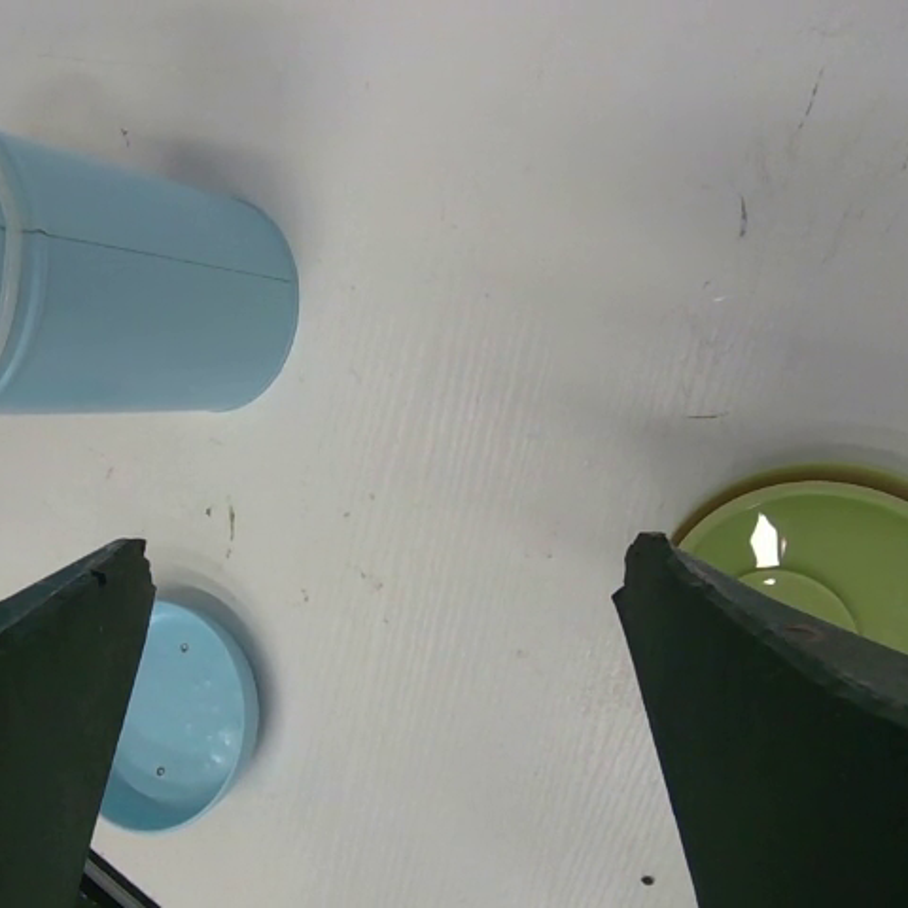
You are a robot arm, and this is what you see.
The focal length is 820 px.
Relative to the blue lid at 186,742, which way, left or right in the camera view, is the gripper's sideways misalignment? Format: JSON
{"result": "right"}
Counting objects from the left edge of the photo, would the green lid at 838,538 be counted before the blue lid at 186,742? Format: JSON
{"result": "no"}
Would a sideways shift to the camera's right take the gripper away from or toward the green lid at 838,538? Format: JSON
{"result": "toward"}
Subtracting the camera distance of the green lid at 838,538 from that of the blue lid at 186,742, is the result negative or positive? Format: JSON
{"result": "positive"}
